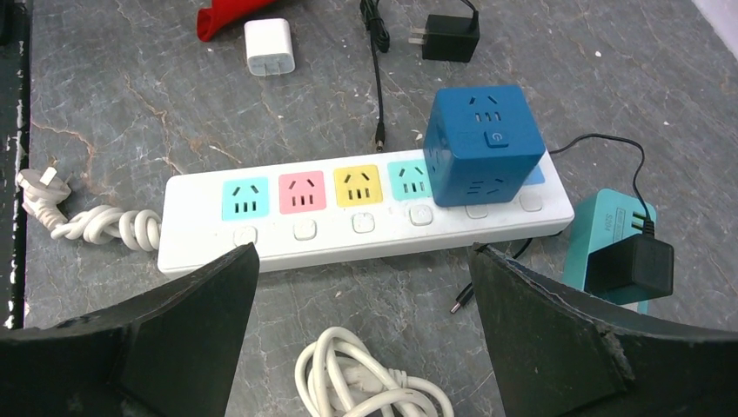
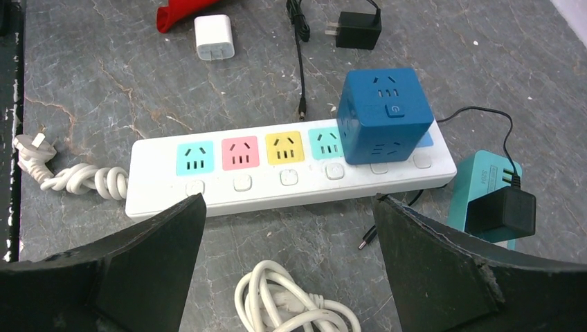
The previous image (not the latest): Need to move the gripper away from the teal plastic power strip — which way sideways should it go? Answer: left
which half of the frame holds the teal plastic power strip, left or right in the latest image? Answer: right
